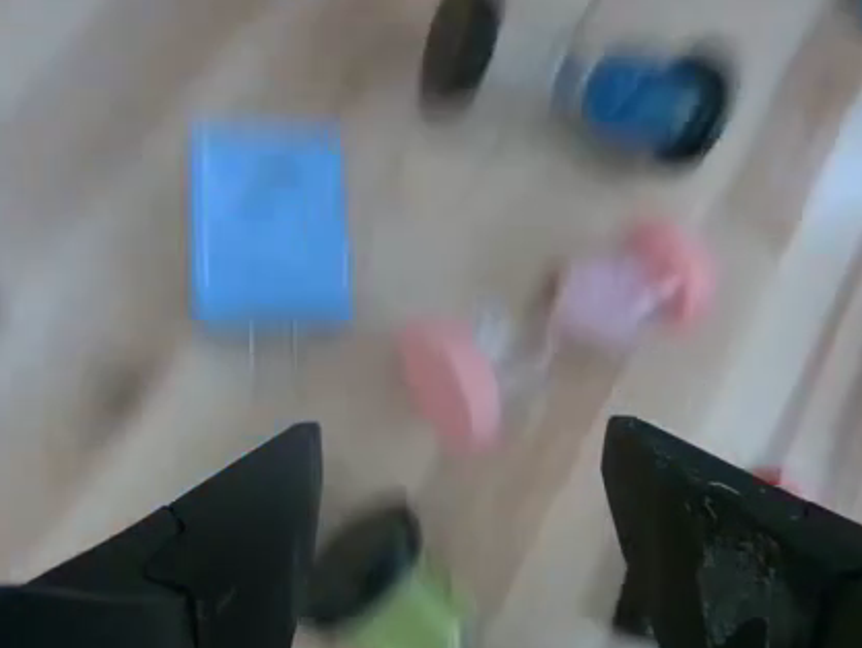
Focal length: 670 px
Horizontal and vertical move so the jaws point at the green vial?
[a] left: 1.7 centimetres, then up: 7.3 centimetres [b] left: 1.7 centimetres, then down: 7.3 centimetres

b

Current distance from fingertips to the black cap @ column 368, row 558?
[a] 8.9 centimetres [b] 40.8 centimetres [c] 19.0 centimetres [d] 87.4 centimetres

a

Advance the TCP 8 centimetres along its approach direction: would it remain short of the green vial?
[a] Yes [b] No

b

